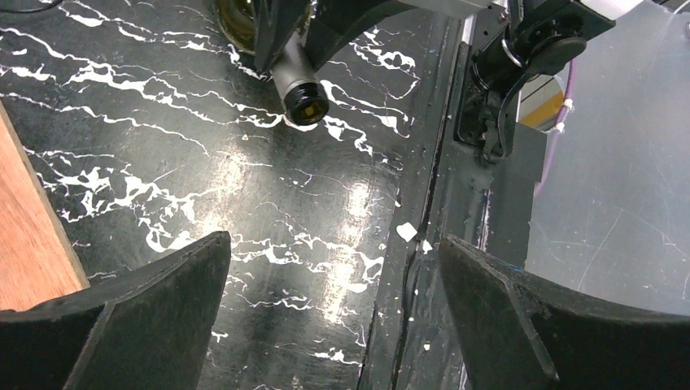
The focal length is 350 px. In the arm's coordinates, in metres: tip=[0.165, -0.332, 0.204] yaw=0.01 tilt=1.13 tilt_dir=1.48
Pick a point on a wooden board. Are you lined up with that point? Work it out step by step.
Wooden board: at (41, 272)
Going straight down, the gripper lands at: (292, 265)
Gap right in the picture ≈ -0.197 m
Gap up in the picture ≈ -0.011 m
Picture right, in the arm's axes = (cos(yaw), sin(yaw)) = (cos(0.01), sin(0.01)) = (1.000, 0.010)
Picture up, in the arm's axes = (-sin(yaw), cos(yaw)) = (-0.010, 1.000)
Move = gap right * picture right + gap up * picture up = -0.197 * (1.000, 0.010) + (-0.011) * (-0.010, 1.000) = (-0.197, -0.013) m
Goal = tip + move = (0.165, -0.332) + (-0.197, -0.013) = (-0.032, -0.345) m
Length of the move = sqrt((-0.197)^2 + (-0.013)^2) = 0.197 m
Lined up (within 0.02 m)? 0.197 >= 0.02, so no
